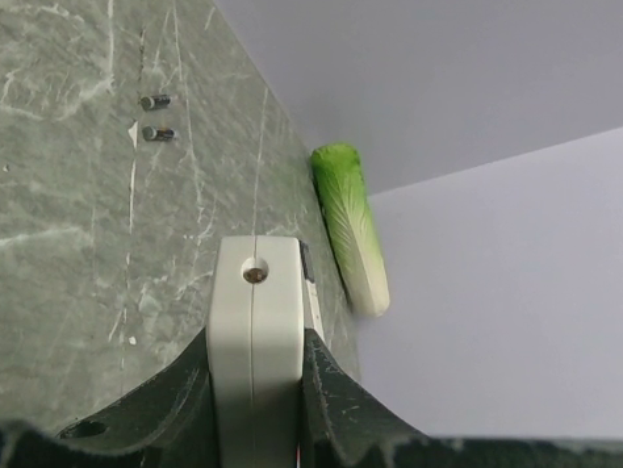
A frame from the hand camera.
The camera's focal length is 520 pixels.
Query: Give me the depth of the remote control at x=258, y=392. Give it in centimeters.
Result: The distance from the camera to the remote control at x=258, y=392 is 11.5 cm.
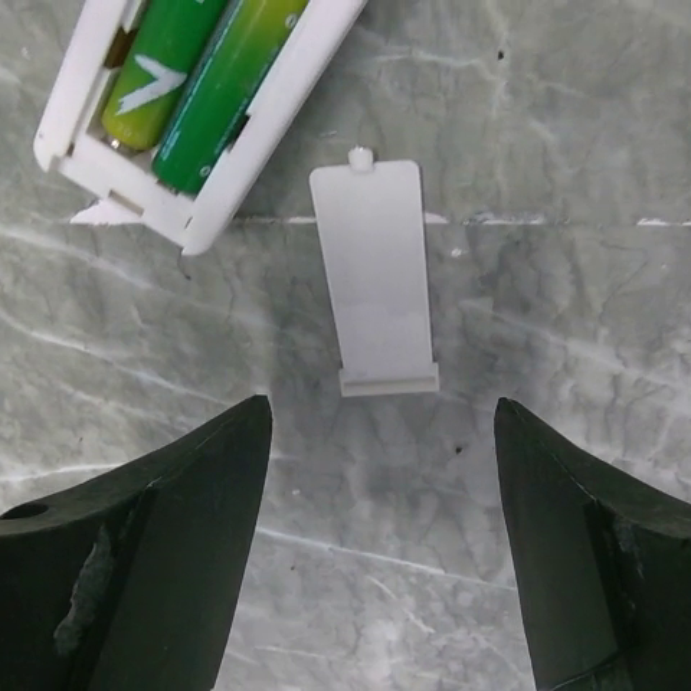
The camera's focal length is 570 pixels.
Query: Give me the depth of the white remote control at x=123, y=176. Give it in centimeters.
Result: The distance from the camera to the white remote control at x=123, y=176 is 10.5 cm.
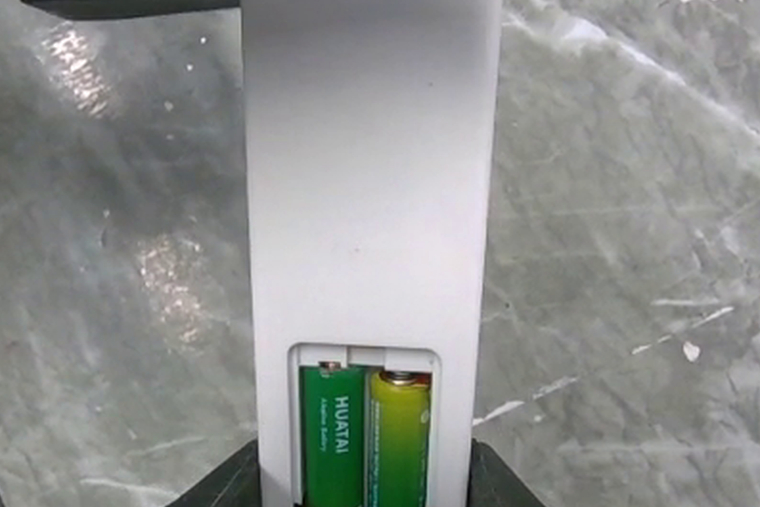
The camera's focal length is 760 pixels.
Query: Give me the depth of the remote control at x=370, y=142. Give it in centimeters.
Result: The distance from the camera to the remote control at x=370, y=142 is 10.5 cm.
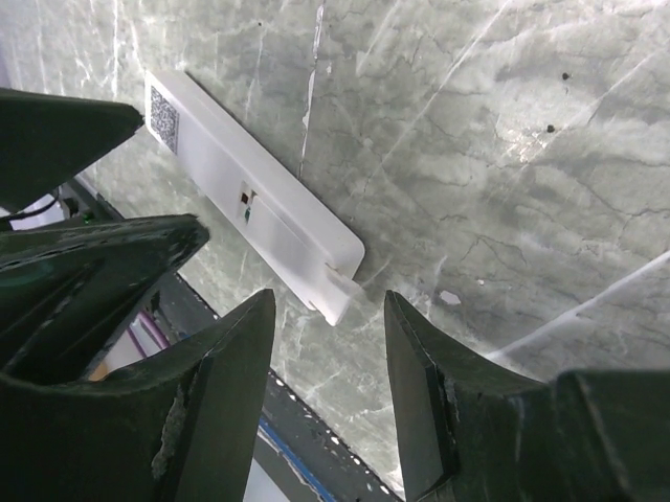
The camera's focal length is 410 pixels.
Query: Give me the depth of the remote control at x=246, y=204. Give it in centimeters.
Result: The distance from the camera to the remote control at x=246, y=204 is 18.6 cm.
